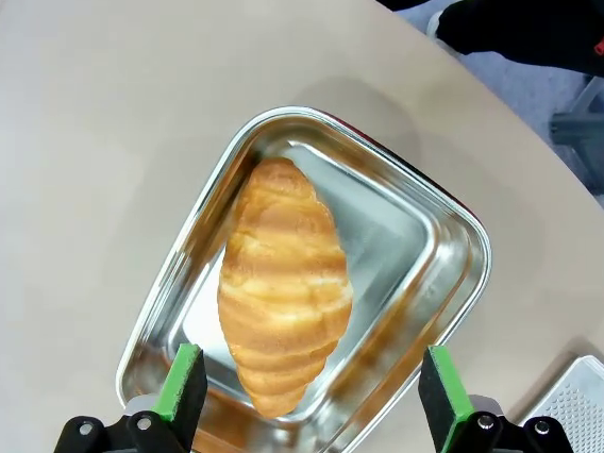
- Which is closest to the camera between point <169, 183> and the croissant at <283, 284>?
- the croissant at <283, 284>
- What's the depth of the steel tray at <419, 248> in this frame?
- approx. 209 mm
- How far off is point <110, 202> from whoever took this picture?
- approx. 211 mm
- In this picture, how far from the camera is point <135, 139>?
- approx. 203 mm
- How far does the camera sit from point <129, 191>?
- approx. 209 mm
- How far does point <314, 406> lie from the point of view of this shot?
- approx. 227 mm
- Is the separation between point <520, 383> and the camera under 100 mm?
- no
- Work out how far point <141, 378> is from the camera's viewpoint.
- approx. 194 mm
